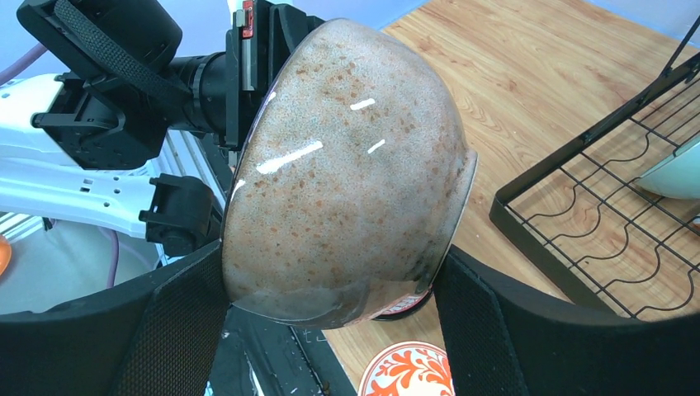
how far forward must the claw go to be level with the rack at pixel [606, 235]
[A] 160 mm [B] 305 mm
[A]

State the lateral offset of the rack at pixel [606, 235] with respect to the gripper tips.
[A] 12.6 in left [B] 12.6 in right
[B]

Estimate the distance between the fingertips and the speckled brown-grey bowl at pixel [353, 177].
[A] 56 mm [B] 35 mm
[A]

